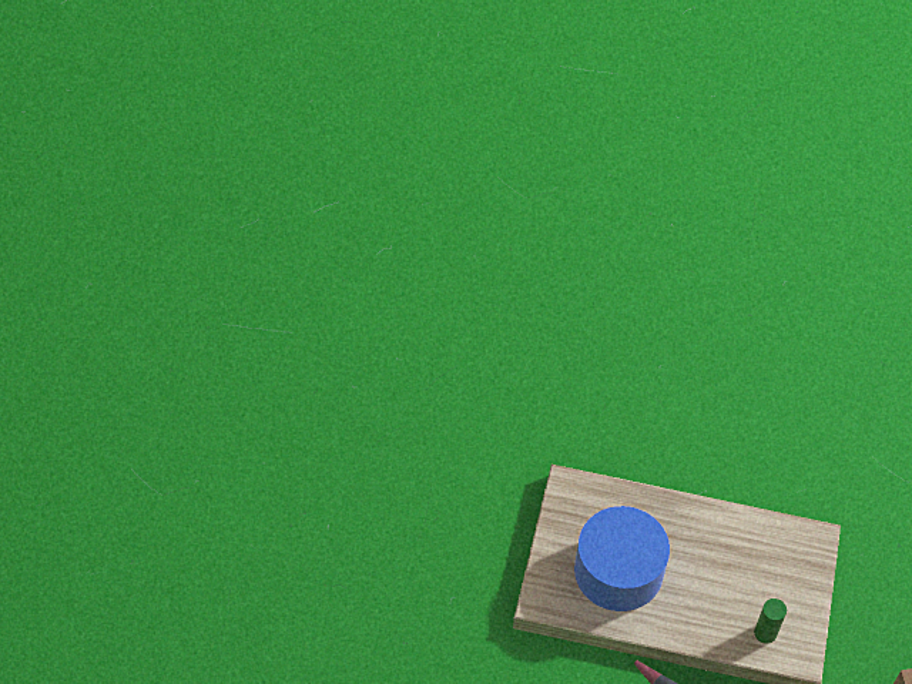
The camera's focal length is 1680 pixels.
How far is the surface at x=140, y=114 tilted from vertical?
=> About 90 deg.
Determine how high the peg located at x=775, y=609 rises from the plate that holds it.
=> About 1.9 centimetres.
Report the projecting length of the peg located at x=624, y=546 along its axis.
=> About 1.8 centimetres.
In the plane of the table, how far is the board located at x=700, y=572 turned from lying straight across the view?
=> About 14 deg.
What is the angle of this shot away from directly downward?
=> About 34 deg.
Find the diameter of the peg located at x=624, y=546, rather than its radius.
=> About 3.2 centimetres.
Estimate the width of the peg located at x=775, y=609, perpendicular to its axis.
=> About 0.8 centimetres.
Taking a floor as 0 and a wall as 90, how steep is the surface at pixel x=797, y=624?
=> About 0 deg.
